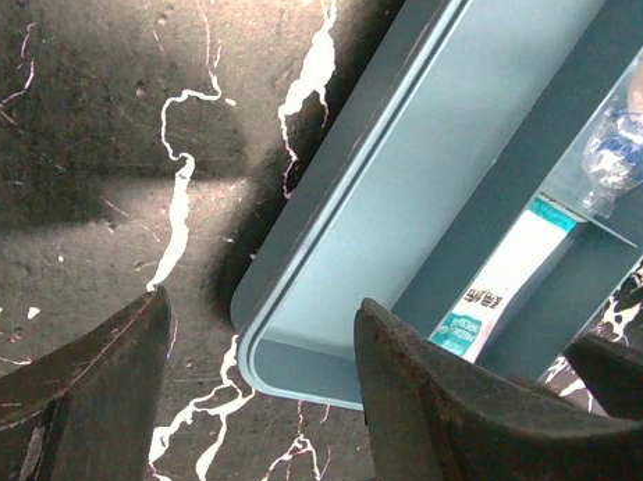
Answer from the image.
Would the spot at 36,66 be more than 0.09m from the camera in this shot? yes
is the spot at 366,123 more distant from the lens than the spot at 215,223 no
camera to the spot at 212,474 distance pls 0.248m
